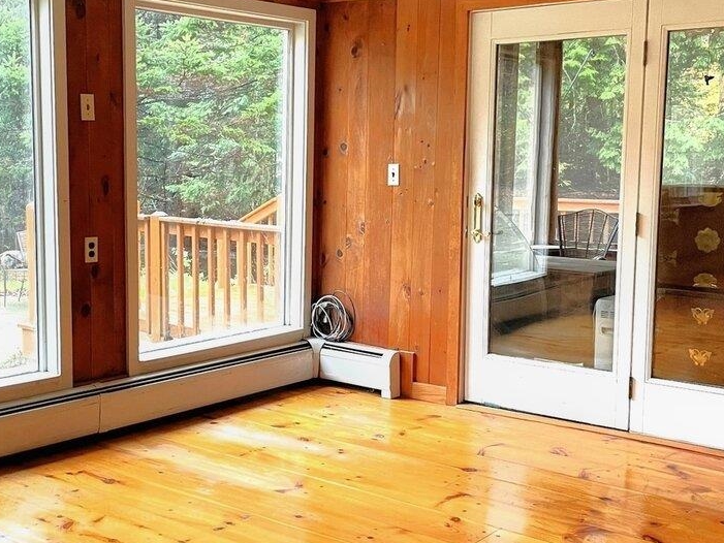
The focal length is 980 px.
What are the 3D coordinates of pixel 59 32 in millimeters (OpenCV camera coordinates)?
(-1344, -1061, 4326)

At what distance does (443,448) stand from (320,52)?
8.11 ft

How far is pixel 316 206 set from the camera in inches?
231

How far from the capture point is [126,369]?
15.7 feet

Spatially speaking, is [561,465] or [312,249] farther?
[312,249]

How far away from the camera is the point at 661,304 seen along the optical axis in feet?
15.5

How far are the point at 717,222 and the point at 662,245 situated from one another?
0.86 ft

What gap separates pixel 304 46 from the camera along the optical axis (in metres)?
5.65

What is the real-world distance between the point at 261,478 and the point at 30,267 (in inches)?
56.6

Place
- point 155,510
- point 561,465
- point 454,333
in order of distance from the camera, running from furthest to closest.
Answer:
point 454,333 → point 561,465 → point 155,510

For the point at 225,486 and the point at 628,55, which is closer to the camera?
the point at 225,486

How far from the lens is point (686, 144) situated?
15.0 ft

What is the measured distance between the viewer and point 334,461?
171 inches

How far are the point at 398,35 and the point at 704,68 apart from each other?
5.52 feet

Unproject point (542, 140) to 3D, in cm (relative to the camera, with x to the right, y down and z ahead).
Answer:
(91, -66, 500)

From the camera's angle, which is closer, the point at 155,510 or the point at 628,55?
the point at 155,510

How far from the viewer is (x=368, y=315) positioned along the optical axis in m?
5.74

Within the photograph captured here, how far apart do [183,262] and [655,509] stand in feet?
8.90

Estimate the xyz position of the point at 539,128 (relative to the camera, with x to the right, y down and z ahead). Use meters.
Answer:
(0.89, -0.72, 5.02)

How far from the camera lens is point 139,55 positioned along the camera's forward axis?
15.8 feet

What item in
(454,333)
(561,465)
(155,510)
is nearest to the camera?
(155,510)

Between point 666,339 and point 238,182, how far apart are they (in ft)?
7.94

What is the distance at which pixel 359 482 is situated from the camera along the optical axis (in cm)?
408
